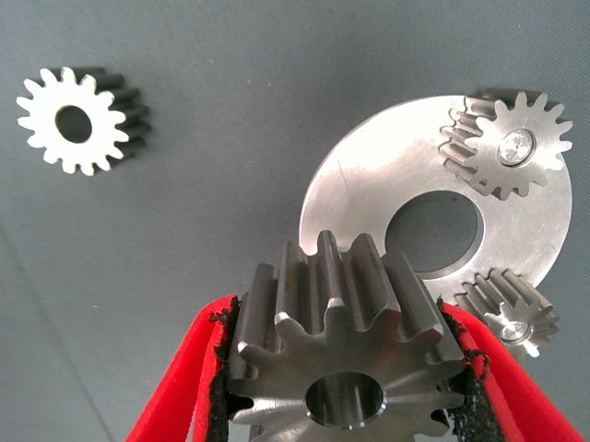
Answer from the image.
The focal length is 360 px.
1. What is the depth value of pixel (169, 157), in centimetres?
Approximately 17.1 cm.
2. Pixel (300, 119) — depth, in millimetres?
165 mm.
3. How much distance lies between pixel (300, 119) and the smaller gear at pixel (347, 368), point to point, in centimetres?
About 12.3 cm apart.
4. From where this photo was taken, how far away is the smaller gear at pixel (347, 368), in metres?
The smaller gear at pixel (347, 368) sits about 0.071 m away.
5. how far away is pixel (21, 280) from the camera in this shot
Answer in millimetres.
It's roughly 198 mm from the lens.
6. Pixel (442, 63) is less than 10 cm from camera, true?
No.
